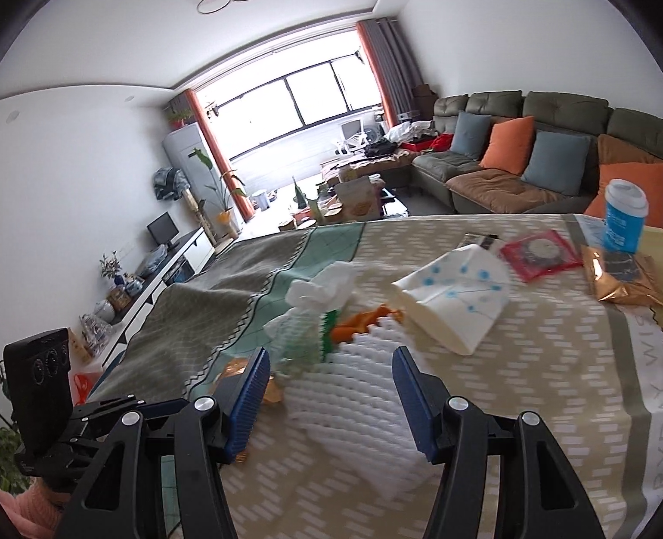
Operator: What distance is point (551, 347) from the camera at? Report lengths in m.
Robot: Looks like 0.133 m.
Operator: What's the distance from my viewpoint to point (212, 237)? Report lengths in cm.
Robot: The depth is 303.9 cm.
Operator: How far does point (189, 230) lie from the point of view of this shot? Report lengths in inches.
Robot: About 116.2 in.
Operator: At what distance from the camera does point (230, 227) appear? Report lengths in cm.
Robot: Point (230, 227) sits about 317.1 cm away.
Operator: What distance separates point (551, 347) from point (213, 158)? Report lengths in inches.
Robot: It's about 150.2 in.
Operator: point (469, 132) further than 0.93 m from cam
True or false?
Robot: True
